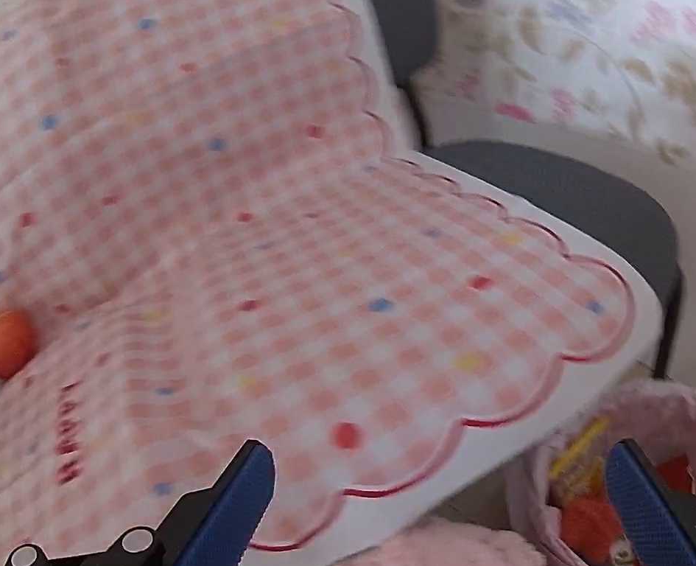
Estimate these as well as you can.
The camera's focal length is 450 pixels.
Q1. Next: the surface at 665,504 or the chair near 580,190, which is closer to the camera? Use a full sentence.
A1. Comparing the surface at 665,504 and the chair near 580,190, the smaller distance from the camera belongs to the surface at 665,504.

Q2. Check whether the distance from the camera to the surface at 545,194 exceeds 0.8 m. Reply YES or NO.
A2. NO

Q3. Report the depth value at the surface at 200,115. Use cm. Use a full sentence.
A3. The depth of the surface at 200,115 is 43.8 cm.

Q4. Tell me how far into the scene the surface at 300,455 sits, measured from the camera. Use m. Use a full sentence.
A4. The surface at 300,455 appears at a camera distance of 0.236 m.

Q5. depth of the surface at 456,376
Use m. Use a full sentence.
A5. From where the picture was taken, the surface at 456,376 is about 0.255 m away.

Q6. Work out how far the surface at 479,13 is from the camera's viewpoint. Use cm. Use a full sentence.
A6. The camera is separated from the surface at 479,13 by 64.1 cm.

